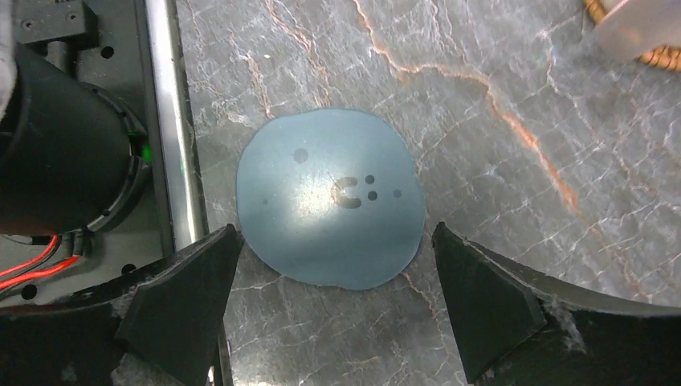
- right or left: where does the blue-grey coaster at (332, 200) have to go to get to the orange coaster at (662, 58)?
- Right
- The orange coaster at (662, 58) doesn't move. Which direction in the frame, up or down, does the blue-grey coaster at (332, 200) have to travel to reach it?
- Up
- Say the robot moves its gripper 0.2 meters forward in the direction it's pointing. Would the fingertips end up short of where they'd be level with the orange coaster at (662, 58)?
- No
